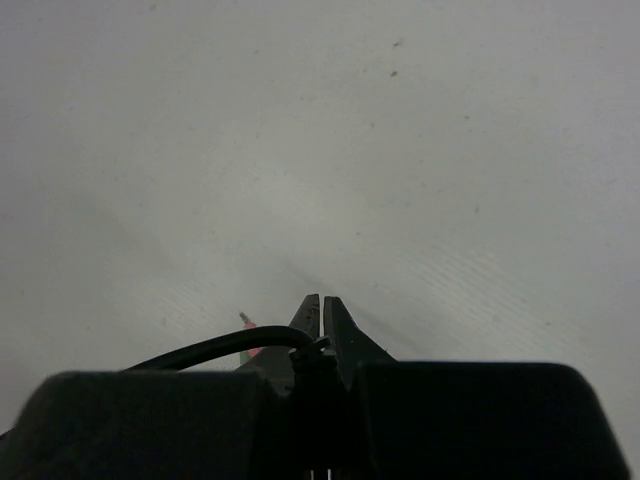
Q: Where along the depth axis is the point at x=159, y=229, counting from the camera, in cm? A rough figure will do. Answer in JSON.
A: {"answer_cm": 36}
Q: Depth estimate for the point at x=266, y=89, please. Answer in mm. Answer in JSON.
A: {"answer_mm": 358}
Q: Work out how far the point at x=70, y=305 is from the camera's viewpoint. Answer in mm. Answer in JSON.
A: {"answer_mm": 365}
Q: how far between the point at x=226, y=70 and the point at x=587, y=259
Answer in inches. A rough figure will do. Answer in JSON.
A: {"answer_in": 14}
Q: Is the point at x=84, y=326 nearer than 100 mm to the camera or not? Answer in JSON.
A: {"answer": false}
